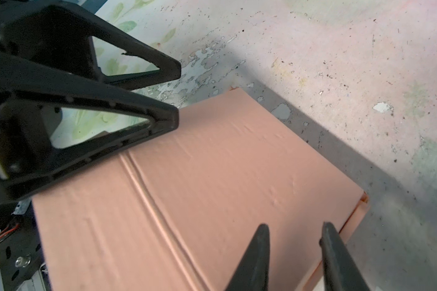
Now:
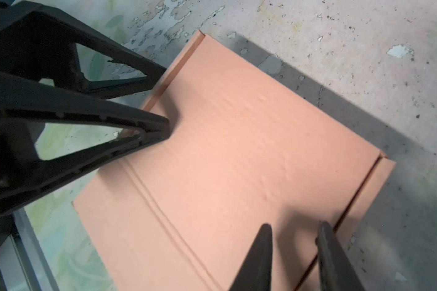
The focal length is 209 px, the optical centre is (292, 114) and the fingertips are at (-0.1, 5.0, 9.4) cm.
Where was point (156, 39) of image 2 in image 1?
[188, 84]
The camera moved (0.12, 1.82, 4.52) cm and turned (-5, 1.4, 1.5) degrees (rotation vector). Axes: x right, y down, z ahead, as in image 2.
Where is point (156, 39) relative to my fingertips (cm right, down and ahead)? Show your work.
Same point in image 1: (188, 84)
Lens distortion: small, but non-square pixels can throw off triangulation
Depth ≈ 23.0 cm
Right of the camera ≈ -15.0 cm
Down from the camera ≈ -7.7 cm
From the fingertips = (right, down, depth) - fingertips = (-15.0, -7.7, 23.0) - (-0.1, 5.0, 9.4) = (-14.9, -12.7, 13.6) cm
If I closed now, would that point be between the fingertips? no
